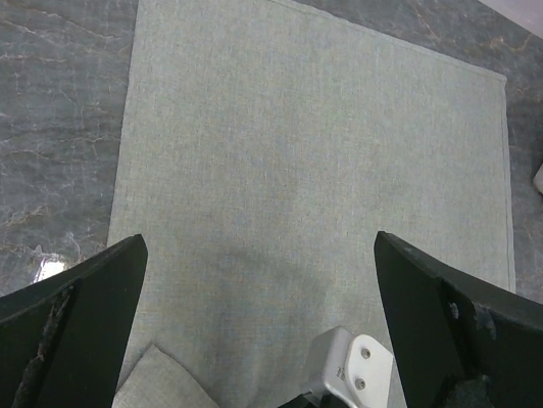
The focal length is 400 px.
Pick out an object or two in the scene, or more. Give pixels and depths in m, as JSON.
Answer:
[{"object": "napkin", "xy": [310, 153], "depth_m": 0.426}]

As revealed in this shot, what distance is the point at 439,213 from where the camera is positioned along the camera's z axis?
0.485m

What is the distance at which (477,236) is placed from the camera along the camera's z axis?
50.5 centimetres

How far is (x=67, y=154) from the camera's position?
0.333 metres

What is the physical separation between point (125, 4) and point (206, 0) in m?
0.082

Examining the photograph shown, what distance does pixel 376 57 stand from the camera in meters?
0.482

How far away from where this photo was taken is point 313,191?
421 mm

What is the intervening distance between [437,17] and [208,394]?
536 mm

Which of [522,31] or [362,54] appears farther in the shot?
[522,31]

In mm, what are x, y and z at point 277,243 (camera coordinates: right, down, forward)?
(5, 39, 397)

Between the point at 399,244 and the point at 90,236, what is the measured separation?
0.279 m

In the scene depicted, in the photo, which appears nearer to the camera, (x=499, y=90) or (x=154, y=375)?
(x=154, y=375)

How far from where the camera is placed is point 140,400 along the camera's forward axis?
0.329 m

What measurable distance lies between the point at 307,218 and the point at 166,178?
147mm

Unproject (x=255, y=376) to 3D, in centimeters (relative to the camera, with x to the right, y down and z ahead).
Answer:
(-1.5, 15.8, 36.9)

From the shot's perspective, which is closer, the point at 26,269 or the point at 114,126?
the point at 26,269

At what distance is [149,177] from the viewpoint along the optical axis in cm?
35.7

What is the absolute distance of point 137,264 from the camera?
140 millimetres
